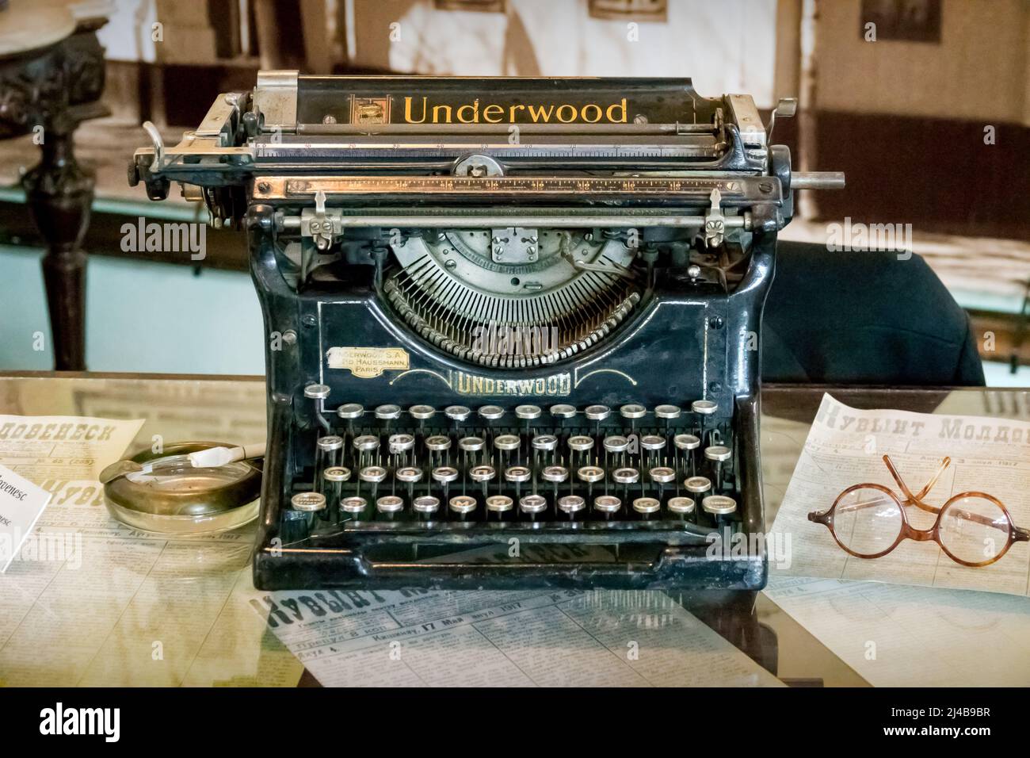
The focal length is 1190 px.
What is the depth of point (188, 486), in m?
2.391
